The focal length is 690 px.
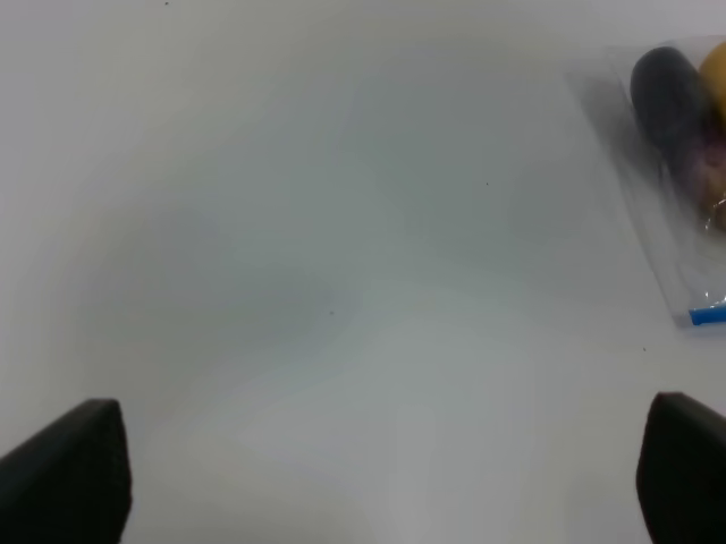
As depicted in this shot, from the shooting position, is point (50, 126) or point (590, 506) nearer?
point (590, 506)

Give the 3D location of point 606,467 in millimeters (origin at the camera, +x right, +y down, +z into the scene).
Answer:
(111, 91, 318)

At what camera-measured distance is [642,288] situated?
36.8 cm

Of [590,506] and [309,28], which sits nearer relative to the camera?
[590,506]

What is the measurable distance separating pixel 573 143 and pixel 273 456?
0.836ft

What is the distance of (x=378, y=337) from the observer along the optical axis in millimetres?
355

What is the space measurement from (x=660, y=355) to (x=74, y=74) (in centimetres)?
39.0

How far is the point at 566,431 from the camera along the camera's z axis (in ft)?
1.077

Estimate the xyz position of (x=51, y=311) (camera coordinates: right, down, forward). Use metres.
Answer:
(-0.161, 0.022, 0.360)

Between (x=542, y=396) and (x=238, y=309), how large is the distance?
160 millimetres

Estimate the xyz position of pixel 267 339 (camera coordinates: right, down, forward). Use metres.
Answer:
(-0.049, 0.037, 0.354)

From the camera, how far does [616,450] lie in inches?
12.68

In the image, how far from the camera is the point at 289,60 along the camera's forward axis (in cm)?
45.5

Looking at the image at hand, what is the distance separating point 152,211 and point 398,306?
0.492ft

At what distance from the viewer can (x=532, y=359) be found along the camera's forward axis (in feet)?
1.141

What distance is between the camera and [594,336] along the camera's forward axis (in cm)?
35.5

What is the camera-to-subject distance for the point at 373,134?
16.60 inches

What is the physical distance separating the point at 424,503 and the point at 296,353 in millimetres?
96

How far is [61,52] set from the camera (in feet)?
1.519

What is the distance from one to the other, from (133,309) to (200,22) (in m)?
0.222
